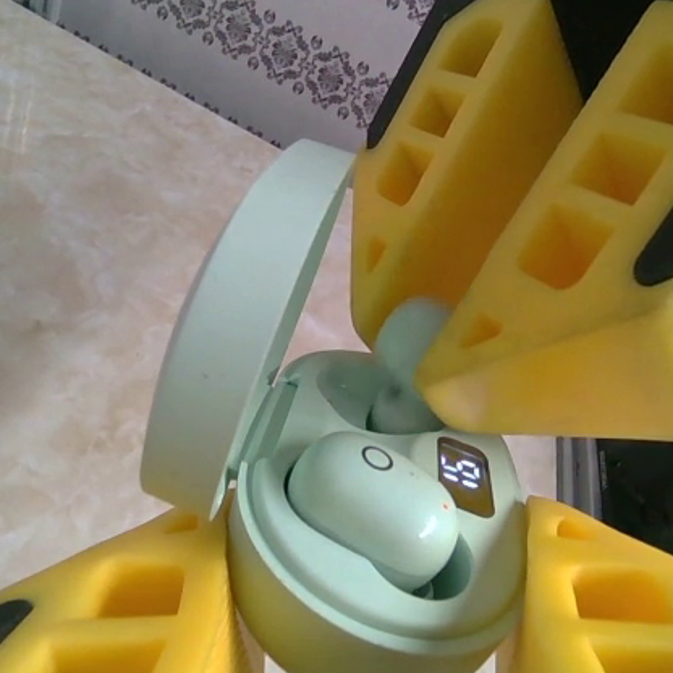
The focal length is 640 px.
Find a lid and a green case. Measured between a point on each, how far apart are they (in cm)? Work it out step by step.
Lid: pixel (228, 359), depth ≈ 6.8 cm
Green case: pixel (270, 568), depth ≈ 6.7 cm
Gap across the image ≈ 2.2 cm
Depth gap = 6.8 - 6.7 = 0.1 cm
Straight-line distance = √(gap across the image² + depth gap²) = √(2.2² + 0.1²) = 2.2 cm
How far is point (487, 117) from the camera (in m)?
0.10
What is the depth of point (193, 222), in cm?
52.5
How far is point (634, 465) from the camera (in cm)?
49.0
